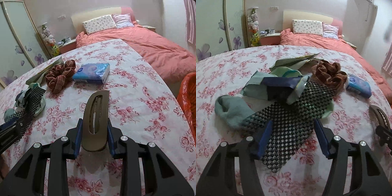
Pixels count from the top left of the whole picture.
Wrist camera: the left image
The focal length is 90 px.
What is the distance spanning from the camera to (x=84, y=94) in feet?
0.578

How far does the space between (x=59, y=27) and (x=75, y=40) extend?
575 mm

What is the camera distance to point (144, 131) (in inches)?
4.24

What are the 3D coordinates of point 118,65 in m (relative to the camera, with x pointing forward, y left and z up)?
(0.213, -0.049, 0.080)

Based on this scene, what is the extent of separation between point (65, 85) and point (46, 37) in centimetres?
209.3

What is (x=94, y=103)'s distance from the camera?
13.2 cm

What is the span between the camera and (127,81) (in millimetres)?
171

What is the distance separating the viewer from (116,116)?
13.3cm

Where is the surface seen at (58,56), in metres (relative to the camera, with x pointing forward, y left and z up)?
(0.380, 0.185, 0.197)

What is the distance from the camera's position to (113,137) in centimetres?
8.0

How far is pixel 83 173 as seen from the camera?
0.294ft

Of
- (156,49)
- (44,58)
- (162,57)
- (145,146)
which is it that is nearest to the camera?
(145,146)

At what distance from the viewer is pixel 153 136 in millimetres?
99

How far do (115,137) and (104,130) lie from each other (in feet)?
0.068

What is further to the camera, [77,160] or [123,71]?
[123,71]

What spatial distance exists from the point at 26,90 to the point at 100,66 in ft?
0.588

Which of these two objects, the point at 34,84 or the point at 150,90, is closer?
the point at 150,90

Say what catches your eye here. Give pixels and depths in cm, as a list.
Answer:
- coral-covered bed (155, 45): 76.7 cm
- brown woven scrunchie (60, 75): 19.6 cm
- blue tissue pack (93, 74): 17.6 cm
- brown slotted hair clip (96, 108): 12.5 cm
